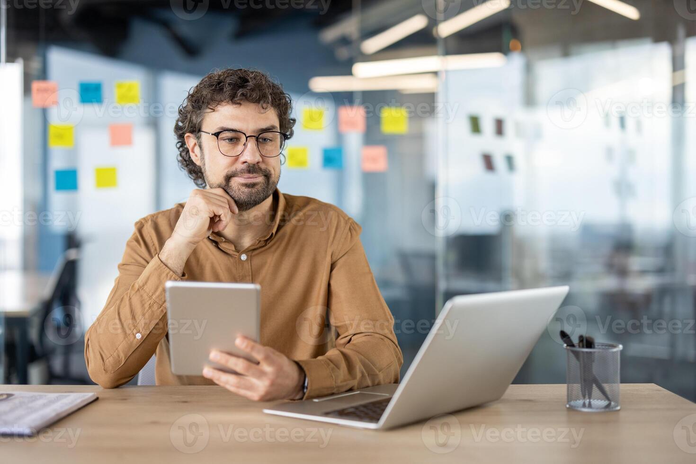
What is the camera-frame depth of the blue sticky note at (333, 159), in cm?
353.9
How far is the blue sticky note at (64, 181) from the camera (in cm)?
347.9
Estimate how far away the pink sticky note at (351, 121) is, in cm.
352.3
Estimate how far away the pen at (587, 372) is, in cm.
126.0
